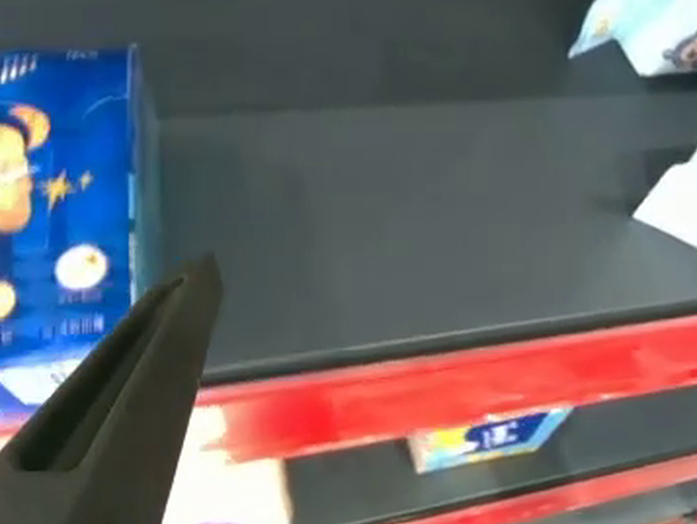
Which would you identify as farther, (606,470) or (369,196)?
(606,470)

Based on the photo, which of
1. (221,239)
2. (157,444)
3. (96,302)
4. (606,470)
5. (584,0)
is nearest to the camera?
(157,444)

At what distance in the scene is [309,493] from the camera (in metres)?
0.637

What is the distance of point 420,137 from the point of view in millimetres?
337

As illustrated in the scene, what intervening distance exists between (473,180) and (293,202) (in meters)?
0.090

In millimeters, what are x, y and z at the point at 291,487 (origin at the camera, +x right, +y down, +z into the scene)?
(-57, 227, 640)

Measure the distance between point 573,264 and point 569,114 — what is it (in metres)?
0.100

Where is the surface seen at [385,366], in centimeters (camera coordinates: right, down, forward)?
(1.5, 4.4, 26.5)

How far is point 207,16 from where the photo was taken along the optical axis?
386 millimetres

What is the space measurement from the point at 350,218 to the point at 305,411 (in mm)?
94

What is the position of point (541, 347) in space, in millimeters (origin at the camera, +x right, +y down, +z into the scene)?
(84, 37, 272)

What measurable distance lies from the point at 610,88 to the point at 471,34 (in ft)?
0.286

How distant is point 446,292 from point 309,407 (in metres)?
0.078

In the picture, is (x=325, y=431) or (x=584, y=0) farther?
(x=584, y=0)

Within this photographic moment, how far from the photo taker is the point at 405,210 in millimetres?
311

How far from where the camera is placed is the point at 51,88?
274 millimetres

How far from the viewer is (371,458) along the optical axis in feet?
2.154

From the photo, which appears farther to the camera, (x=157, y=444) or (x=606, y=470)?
(x=606, y=470)

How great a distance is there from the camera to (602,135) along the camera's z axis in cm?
34.2

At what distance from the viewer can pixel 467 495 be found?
2.095 ft

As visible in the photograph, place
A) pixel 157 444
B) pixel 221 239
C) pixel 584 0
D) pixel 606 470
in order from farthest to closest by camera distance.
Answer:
pixel 606 470, pixel 584 0, pixel 221 239, pixel 157 444

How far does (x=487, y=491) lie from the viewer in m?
0.641

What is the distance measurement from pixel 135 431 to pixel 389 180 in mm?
242
